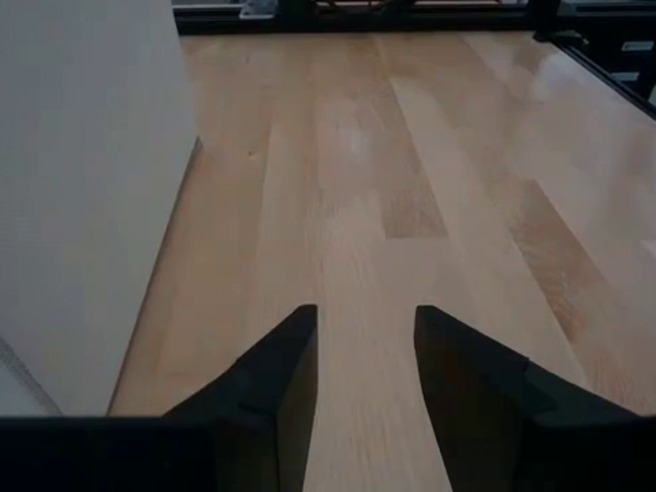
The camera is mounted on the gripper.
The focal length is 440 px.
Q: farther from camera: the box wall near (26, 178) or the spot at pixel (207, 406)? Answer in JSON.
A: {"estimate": "box wall near (26, 178)"}
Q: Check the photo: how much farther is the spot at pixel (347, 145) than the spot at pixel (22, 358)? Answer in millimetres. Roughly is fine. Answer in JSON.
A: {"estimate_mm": 246}
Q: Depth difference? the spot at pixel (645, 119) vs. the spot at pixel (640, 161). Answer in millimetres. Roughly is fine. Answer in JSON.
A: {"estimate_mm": 62}
